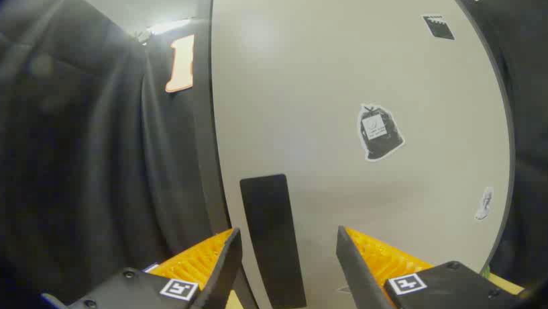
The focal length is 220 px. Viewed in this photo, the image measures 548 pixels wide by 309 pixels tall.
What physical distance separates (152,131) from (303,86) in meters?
0.811

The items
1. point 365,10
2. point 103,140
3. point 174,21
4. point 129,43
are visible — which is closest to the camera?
point 365,10

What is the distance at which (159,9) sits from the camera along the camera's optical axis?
3.295ft

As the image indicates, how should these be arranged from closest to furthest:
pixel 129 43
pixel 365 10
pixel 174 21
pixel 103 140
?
1. pixel 365 10
2. pixel 103 140
3. pixel 129 43
4. pixel 174 21

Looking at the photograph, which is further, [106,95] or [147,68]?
[147,68]

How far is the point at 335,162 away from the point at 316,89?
6.8 centimetres

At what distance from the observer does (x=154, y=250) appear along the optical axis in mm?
699

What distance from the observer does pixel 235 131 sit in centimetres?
16.9

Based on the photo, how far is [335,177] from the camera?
16.5 cm

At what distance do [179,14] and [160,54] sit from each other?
46.7 centimetres

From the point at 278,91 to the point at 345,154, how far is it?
77 millimetres

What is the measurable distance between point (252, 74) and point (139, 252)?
2.734 feet

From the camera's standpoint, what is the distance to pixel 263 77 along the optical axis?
16.8 cm

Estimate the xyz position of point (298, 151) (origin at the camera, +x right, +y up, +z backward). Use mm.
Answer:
(18, 3, -166)

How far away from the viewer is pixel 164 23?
0.949m

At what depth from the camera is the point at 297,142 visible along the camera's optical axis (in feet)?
0.544

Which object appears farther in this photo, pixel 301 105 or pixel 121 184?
pixel 121 184

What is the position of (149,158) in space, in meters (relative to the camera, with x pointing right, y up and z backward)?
(-0.502, -0.027, -0.784)

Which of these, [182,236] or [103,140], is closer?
[103,140]

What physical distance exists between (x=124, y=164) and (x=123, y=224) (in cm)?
24.8

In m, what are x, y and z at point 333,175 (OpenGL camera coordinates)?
(0.045, -0.019, -0.165)

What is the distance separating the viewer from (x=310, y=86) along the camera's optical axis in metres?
0.166

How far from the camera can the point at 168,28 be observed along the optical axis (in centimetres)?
87.9
